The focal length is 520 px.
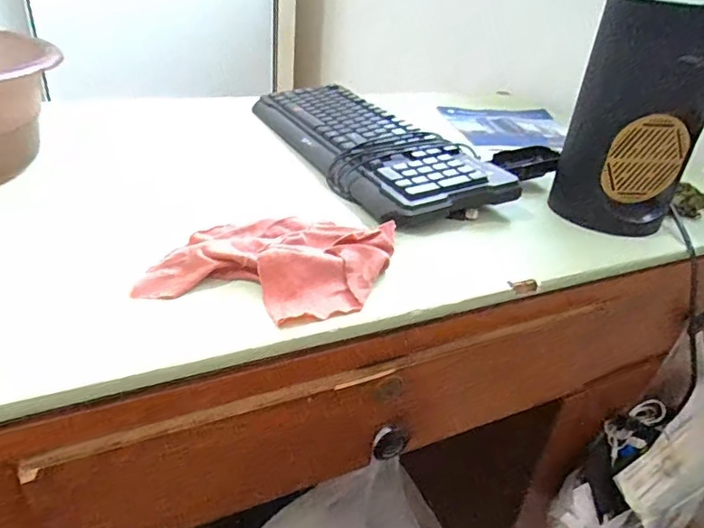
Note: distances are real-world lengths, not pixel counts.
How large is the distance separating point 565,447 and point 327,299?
0.47 meters

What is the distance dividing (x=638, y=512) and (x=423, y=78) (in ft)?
4.43

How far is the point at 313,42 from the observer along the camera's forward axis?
1.88 meters

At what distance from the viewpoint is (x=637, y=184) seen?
0.53 m

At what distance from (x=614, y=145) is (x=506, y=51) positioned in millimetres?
958

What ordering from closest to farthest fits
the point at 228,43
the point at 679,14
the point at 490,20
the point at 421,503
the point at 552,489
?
the point at 679,14 → the point at 552,489 → the point at 421,503 → the point at 490,20 → the point at 228,43

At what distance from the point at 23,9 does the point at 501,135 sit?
4.570ft

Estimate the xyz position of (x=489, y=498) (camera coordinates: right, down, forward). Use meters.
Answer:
(0.206, 0.351, 0.776)

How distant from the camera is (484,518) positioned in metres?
0.80

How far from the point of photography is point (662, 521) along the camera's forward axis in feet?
2.06

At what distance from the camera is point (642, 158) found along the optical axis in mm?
517

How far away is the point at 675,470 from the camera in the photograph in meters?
0.64

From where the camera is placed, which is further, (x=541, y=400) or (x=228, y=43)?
(x=228, y=43)

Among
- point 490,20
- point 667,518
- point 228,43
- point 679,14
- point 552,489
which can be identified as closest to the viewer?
point 679,14

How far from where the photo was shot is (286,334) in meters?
0.35

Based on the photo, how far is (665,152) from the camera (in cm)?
51.4

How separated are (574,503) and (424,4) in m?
1.36

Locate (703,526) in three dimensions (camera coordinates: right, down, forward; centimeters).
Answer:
(61.4, 45.9, 90.6)

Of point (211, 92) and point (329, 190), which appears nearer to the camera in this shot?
point (329, 190)

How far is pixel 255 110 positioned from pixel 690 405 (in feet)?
2.36

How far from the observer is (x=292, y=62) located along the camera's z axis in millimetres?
1837

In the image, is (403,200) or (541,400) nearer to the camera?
(403,200)

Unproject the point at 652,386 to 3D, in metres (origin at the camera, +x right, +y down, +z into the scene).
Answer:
(0.375, 0.153, 0.646)
